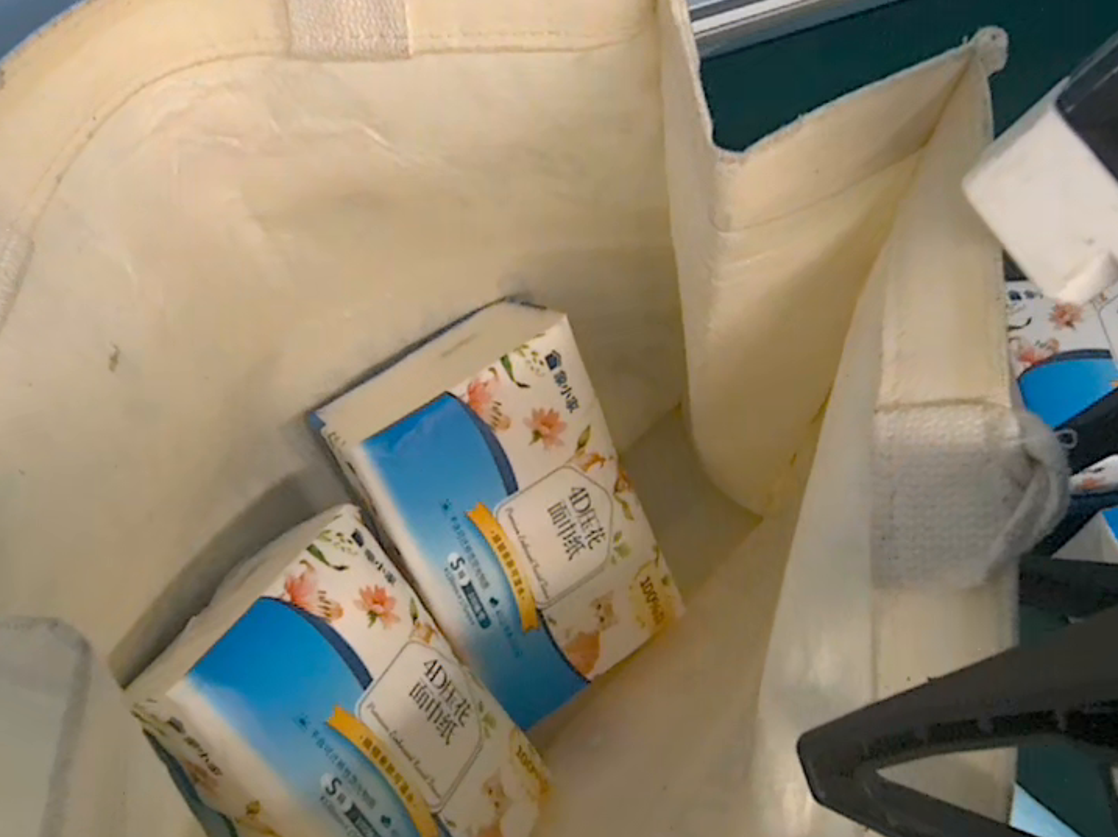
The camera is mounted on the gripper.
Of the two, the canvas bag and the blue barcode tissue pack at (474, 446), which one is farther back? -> the blue barcode tissue pack
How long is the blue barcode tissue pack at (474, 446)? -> 13.0 cm
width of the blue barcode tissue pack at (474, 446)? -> 8.3 cm
